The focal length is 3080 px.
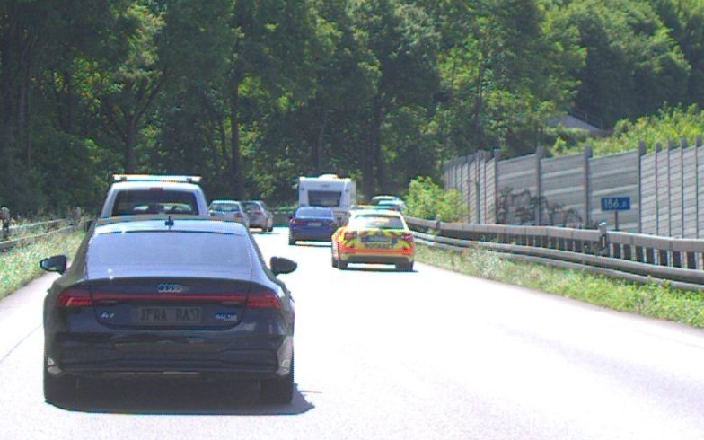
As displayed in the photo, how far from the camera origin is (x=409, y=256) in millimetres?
72523

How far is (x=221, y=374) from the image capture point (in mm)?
21639

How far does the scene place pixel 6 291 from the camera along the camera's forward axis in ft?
135

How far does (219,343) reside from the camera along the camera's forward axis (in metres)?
21.6

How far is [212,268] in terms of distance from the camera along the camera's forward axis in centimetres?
2176

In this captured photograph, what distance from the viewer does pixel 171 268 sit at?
21.7 meters

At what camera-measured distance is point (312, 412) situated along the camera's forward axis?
22.4 meters

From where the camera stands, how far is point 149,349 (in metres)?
21.6
